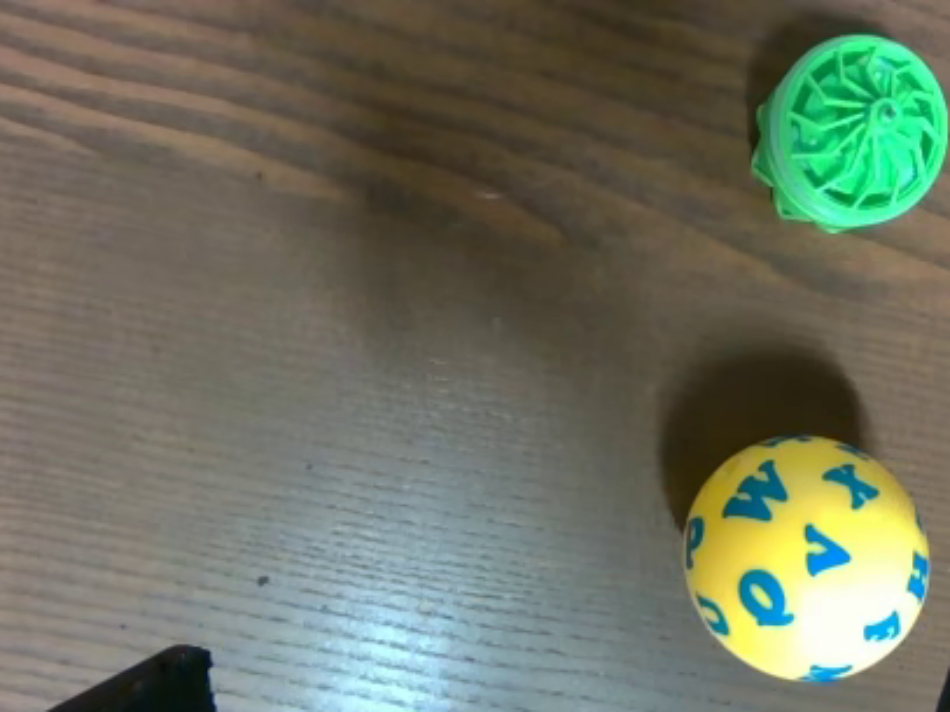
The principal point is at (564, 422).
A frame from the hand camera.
[request] Tell me the x, y, z offset in mm from the gripper's fingertips to the yellow ball, along camera axes x forward, y right, z down.
[reply] [86, 58, -4]
[request] Measured from the camera, what are the coordinates of the green toy along x forward, y right, z down? Please use mm.
[reply] [205, 78, -83]
